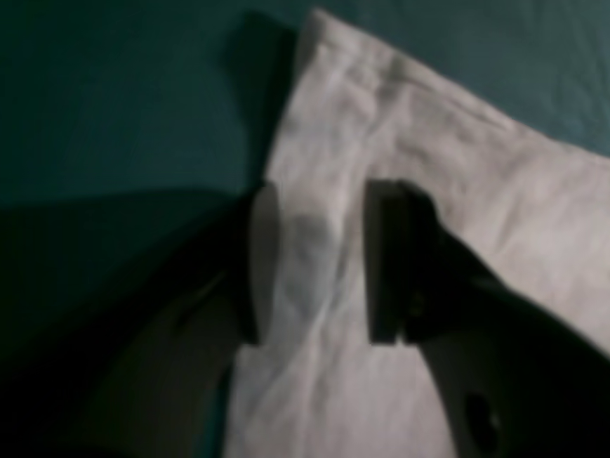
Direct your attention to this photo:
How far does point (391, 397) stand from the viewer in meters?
0.153

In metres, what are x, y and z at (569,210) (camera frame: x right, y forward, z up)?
(0.136, 0.185, 0.010)

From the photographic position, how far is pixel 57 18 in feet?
0.310

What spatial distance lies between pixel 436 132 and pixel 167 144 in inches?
3.73

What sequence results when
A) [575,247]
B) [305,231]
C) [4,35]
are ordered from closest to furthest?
[4,35] → [305,231] → [575,247]

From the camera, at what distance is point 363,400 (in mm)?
147

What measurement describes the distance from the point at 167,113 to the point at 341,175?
5.5cm

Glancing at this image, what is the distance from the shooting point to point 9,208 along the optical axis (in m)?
0.093

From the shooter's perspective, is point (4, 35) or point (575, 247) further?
point (575, 247)

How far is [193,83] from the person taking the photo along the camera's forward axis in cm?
10.9

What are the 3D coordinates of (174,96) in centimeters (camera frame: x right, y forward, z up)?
(-3.5, 10.7, 3.5)

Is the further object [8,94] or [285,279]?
[285,279]

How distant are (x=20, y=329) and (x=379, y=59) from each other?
12.8 centimetres

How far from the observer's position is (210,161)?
0.112 meters

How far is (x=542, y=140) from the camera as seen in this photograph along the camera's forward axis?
6.72 inches

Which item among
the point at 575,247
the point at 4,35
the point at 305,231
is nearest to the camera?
the point at 4,35

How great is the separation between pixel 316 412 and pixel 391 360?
36 millimetres

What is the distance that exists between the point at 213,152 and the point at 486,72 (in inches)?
4.82

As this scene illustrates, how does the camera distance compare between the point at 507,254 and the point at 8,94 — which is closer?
the point at 8,94

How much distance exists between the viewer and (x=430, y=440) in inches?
6.50

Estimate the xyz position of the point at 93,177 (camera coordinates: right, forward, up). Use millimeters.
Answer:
(-53, 100, 13)

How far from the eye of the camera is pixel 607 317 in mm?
220

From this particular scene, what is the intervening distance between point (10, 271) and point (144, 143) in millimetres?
43
